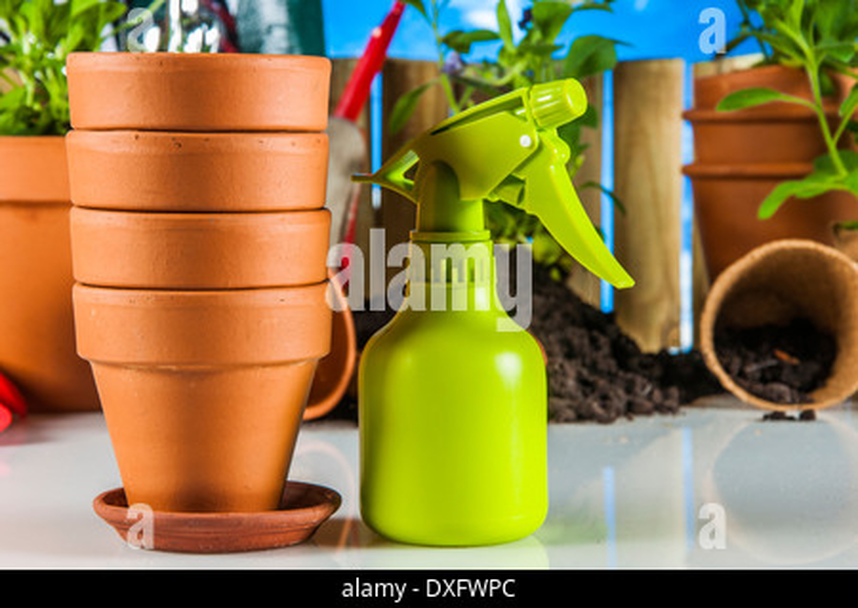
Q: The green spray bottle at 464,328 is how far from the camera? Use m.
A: The camera is 0.804m from the green spray bottle at 464,328.
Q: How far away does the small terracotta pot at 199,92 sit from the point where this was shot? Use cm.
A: Close to 77.1cm.
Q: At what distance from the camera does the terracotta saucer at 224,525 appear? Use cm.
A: Roughly 79.8cm.
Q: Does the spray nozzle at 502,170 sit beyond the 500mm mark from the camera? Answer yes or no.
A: yes
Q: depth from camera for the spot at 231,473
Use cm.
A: About 80.6cm.
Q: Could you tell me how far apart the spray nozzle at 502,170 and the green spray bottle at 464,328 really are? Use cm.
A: That's roughly 6.5cm.
